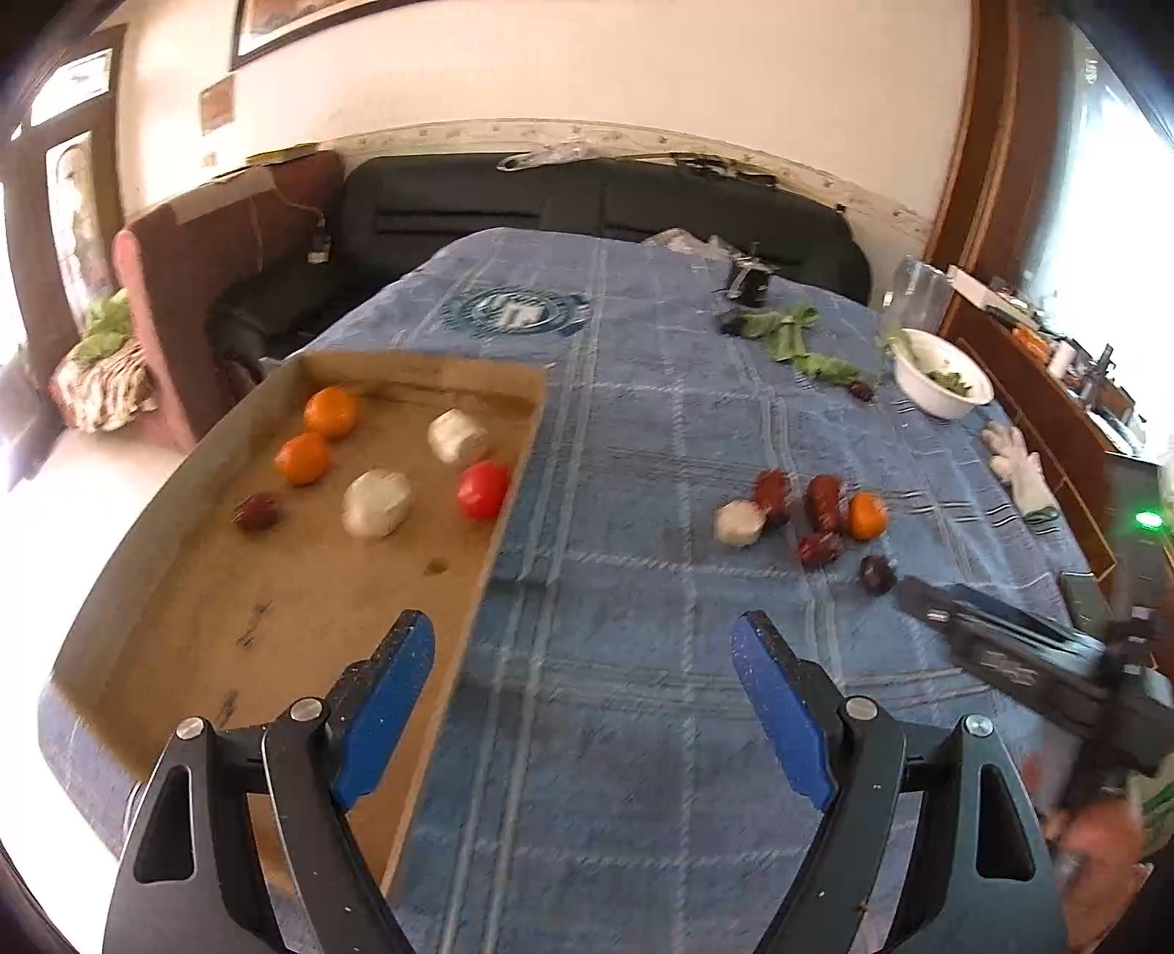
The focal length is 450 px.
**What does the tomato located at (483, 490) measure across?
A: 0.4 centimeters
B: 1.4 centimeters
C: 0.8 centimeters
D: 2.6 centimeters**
D

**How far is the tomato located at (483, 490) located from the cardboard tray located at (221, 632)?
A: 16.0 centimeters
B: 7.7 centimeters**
A

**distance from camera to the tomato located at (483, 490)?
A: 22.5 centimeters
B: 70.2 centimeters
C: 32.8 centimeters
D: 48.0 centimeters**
A

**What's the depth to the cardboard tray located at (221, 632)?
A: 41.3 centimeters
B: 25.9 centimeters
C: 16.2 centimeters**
C

